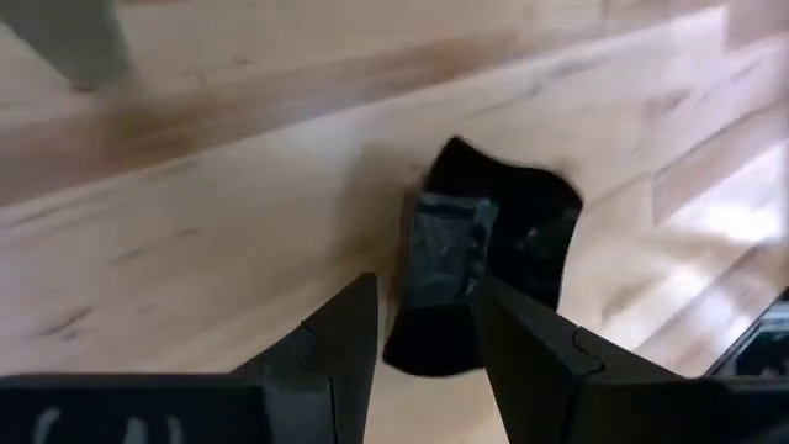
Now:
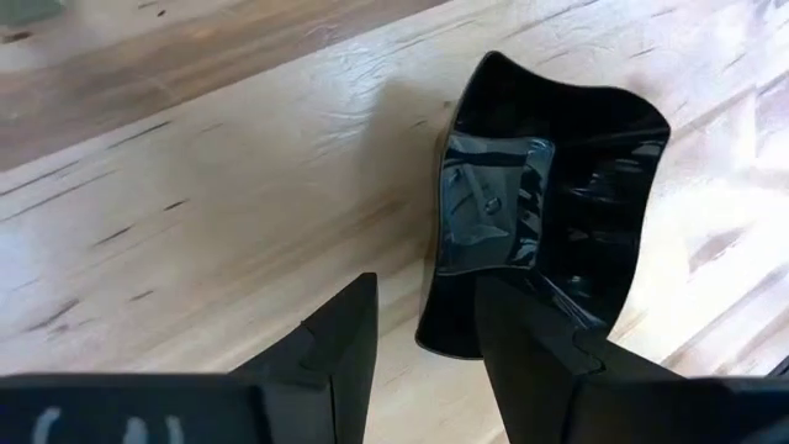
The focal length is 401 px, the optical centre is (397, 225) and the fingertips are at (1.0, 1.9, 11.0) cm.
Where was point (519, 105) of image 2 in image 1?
[472, 173]
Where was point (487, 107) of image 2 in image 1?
[446, 173]
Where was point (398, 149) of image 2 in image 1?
[372, 199]
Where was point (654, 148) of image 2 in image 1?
[572, 213]
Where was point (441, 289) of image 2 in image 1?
[406, 319]
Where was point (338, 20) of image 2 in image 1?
[331, 97]
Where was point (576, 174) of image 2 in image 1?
[514, 229]
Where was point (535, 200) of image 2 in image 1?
[481, 248]
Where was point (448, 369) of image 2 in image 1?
[411, 386]
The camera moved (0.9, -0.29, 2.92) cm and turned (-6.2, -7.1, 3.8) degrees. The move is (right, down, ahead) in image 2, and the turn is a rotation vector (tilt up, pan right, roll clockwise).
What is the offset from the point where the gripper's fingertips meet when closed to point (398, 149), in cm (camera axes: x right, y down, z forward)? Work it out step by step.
In image 1: (372, 199)
Lens distortion: small
With the camera's turn undone = (372, 199) rotated by (6.2, 7.1, -3.8) degrees = (419, 155)
Parallax in x = 419 - 398 = 21 px
Pixels from centre = 419 - 397 = 22 px
Depth = (focal length * move right - pixels from centre * move ahead) / parallax = (401 * 0.9 - 22 * 2.92) / 21 = (360.9 - 64.24) / 21 = 296.66 / 21 = 14.1 cm
Right of the camera = (x - centre x) * depth / focal length = (398 - 397) * 14.1 / 401 = 0.0 cm
Down from the camera = (y - centre y) * depth / focal length = (149 - 225) * 14.1 / 401 = -2.7 cm
From the fingertips = (right, down, depth) - fingertips = (0.0, -2.7, 14.1) - (1.0, 1.9, 11.0) = (-1.0, -4.6, 3.1) cm
Between the fingers? no
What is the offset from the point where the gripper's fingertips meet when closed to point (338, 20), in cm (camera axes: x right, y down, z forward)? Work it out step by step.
In image 1: (331, 97)
Lens distortion: small
With the camera's turn undone = (331, 97) rotated by (6.2, 7.1, -3.8) degrees = (370, 53)
Parallax in y = 53 - 20 = 33 px
Pixels from centre = 53 - 225 = -172 px
Depth = (focal length * move down - pixels from centre * move ahead) / parallax = (401 * (-0.29) - (-172) * 2.92) / 33 = (-116.29 - (-502.24)) / 33 = 385.95 / 33 = 11.7 cm
Right of the camera = (x - centre x) * depth / focal length = (338 - 397) * 11.7 / 401 = -1.7 cm
Down from the camera = (y - centre y) * depth / focal length = (20 - 225) * 11.7 / 401 = -6.0 cm
From the fingertips = (right, down, depth) - fingertips = (-1.7, -6.0, 11.7) - (1.0, 1.9, 11.0) = (-2.7, -7.9, 0.7) cm
Between the fingers? no
